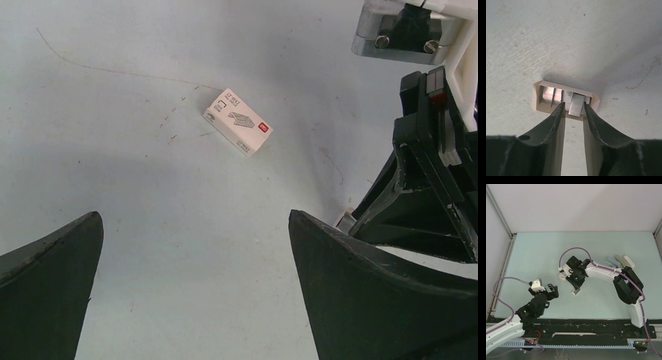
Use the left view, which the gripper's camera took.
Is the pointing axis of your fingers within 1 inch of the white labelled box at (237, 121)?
No

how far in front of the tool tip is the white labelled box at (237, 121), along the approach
Roughly 12.7 centimetres ahead of the tips.

